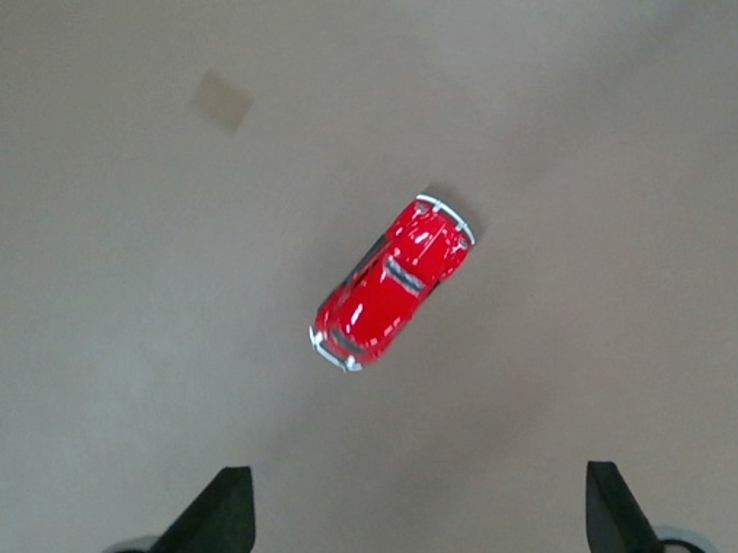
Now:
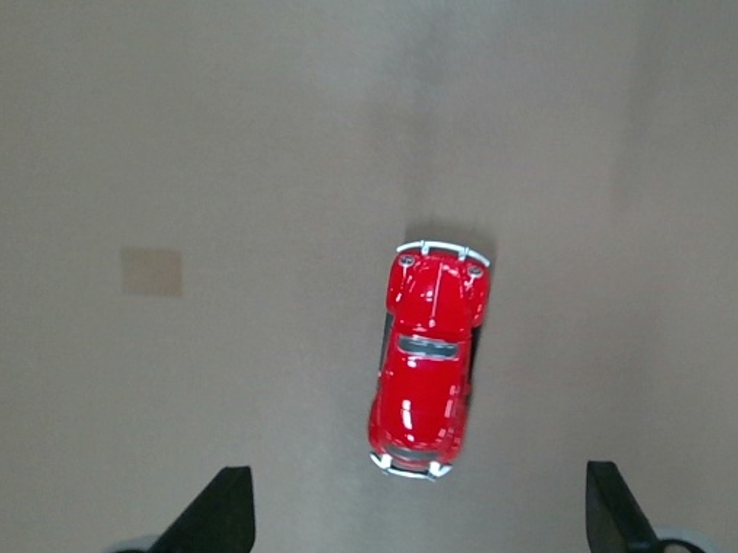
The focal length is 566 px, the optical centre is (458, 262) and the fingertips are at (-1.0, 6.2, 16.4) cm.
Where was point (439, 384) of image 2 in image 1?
[393, 306]
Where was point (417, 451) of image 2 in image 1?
[349, 343]
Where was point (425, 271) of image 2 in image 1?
[428, 223]
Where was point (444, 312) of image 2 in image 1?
[427, 259]
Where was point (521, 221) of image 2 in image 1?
[511, 227]
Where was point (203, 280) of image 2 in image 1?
[256, 131]
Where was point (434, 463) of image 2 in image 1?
[352, 358]
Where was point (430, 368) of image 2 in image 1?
[394, 292]
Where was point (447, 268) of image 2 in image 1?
[445, 231]
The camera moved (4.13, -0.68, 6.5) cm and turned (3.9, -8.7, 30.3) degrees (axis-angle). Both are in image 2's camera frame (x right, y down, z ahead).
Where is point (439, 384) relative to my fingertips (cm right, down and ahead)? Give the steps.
Match in image 1: (393, 306)
Lens distortion: small
Without the rotation = (393, 306) rotated by (-3.9, 8.7, -30.3) degrees = (516, 348)
Disparity in x = 516 − 439 = 77 px
Pixels from centre = 516 − 458 = 58 px
Depth = (focal length × move right − pixels from centre × move ahead) / disparity = (566 × 4.13 − 58 × 6.5) / 77 = (2337.58 − 377) / 77 = 1960.58 / 77 = 25.5 cm
Right of the camera = (x − centre x) × depth / focal length = (439 − 458) × 25.5 / 566 = -0.9 cm
Down from the camera = (y − centre y) × depth / focal length = (384 − 262) × 25.5 / 566 = 5.5 cm
From the fingertips = (right, down, depth) − fingertips = (-0.9, 5.5, 25.5) − (-1.0, 6.2, 16.4) = (0.1, -0.7, 9.1) cm
If I closed now, would that point be between the fingertips? no
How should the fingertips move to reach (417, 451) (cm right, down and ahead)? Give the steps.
Match in image 1: (349, 343)
Lens distortion: small
Without the rotation = (349, 343) rotated by (-3.9, 8.7, -30.3) degrees = (497, 402)
Disparity in x = 497 − 417 = 80 px
Pixels from centre = 497 − 458 = 39 px
Depth = (focal length × move right − pixels from centre × move ahead) / disparity = (566 × 4.13 − 39 × 6.5) / 80 = (2337.58 − 253.5) / 80 = 2084.08 / 80 = 26.1 cm
Right of the camera = (x − centre x) × depth / focal length = (417 − 458) × 26.1 / 566 = -1.9 cm
Down from the camera = (y − centre y) × depth / focal length = (451 − 262) × 26.1 / 566 = 8.7 cm
From the fingertips = (right, down, depth) − fingertips = (-1.9, 8.7, 26.1) − (-1.0, 6.2, 16.4) = (-0.9, 2.5, 9.7) cm
If I closed now, would that point be between the fingertips? no
